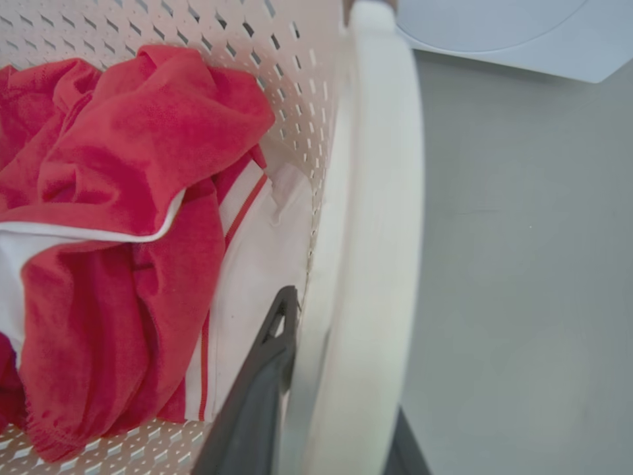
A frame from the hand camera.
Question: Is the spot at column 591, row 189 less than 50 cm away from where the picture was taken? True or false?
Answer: True.

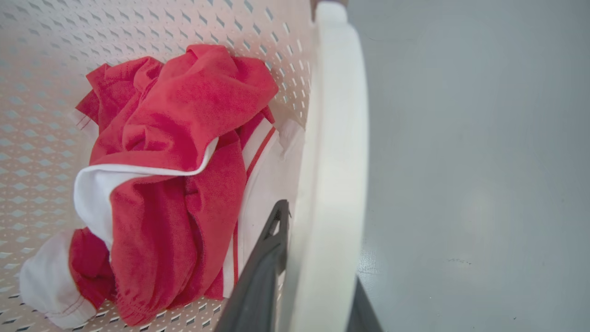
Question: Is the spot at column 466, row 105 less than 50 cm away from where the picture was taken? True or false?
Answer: True.

